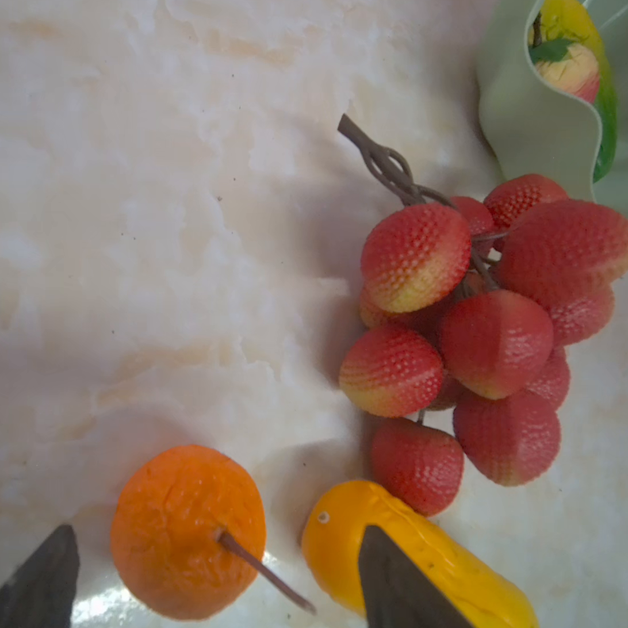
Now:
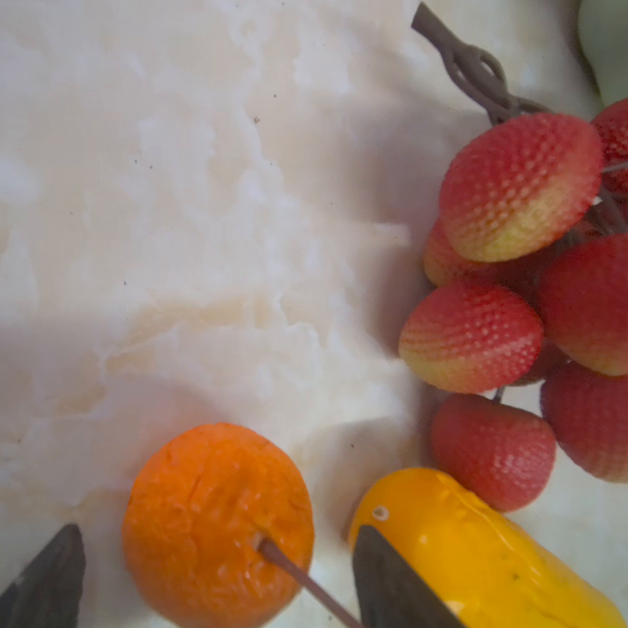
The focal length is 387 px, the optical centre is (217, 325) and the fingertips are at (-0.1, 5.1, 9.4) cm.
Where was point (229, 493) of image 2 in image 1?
[196, 497]
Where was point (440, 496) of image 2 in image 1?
[370, 501]
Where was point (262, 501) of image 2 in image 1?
[222, 503]
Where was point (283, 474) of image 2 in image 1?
[239, 482]
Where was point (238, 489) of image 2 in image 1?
[203, 494]
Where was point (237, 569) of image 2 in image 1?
[202, 556]
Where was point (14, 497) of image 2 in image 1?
[20, 510]
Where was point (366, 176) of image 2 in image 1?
[310, 240]
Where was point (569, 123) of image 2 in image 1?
[444, 213]
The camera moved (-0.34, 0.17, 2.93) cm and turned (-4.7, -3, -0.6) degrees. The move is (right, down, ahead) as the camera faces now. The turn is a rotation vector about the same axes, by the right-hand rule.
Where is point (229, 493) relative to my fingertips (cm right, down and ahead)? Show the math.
In image 1: (196, 497)
Lens distortion: small, but non-square pixels can throw off triangulation
Depth: about 9.0 cm
Right of the camera: about 0.3 cm
Down from the camera: about 3.7 cm
From the fingertips = (right, down, depth) - fingertips = (0.3, 3.7, 9.0) - (-0.1, 5.1, 9.4) = (0.4, -1.4, -0.4) cm
Is that point where the fingertips would close? maybe
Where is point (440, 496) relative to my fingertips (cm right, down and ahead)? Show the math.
In image 1: (370, 501)
Lens distortion: small
With the camera's turn undone = (370, 501) rotated by (4.7, 3, 0.6) degrees = (387, 469)
Disparity in x = 387 - 440 = -53 px
Pixels from centre = 387 - 217 = 170 px
Depth = (focal length * move right - pixels from centre * move ahead) / disparity = (387 * (-0.34) - 170 * 2.93) / (-53) = (-131.58 - 498.1) / (-53) = -629.68 / (-53) = 11.9 cm
Right of the camera: about 6.9 cm
Down from the camera: about 4.9 cm
From the fingertips = (right, down, depth) - fingertips = (6.9, 4.9, 11.9) - (-0.1, 5.1, 9.4) = (7.0, -0.2, 2.5) cm
Is that point where the fingertips would close? no
